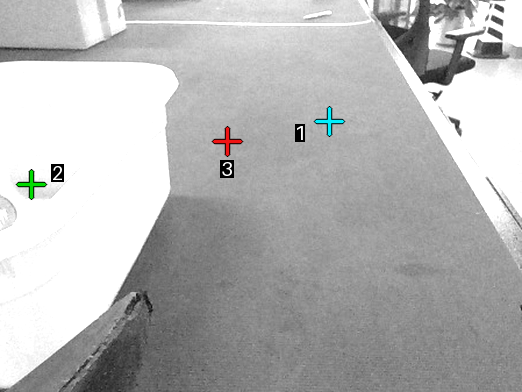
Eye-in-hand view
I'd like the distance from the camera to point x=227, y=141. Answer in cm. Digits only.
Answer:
70.8
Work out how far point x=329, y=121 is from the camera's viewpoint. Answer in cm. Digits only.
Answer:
76.8
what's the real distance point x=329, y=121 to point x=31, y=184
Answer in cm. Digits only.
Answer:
44.7
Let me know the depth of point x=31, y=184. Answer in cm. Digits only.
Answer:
54.8
